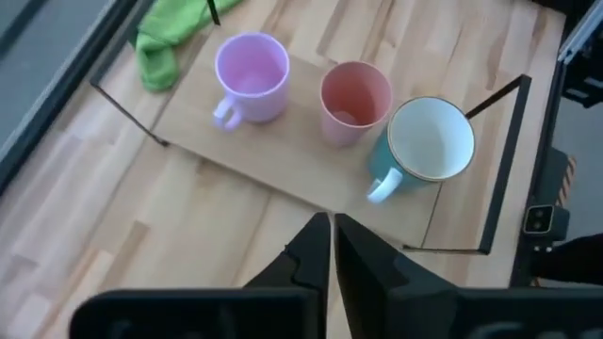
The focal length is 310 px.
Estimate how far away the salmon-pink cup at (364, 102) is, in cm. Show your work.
Physical size ≈ 8.1 cm
Edges: (322, 104), (391, 102)
Size in the image = sqrt((391 - 322)^2 + (104 - 102)^2) = 69 px
Depth = focal length * physical size / size in the image = 310 * 8.1 / 69 = 36.4 cm
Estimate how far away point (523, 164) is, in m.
0.498
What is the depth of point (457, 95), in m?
0.517
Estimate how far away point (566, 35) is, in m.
0.559
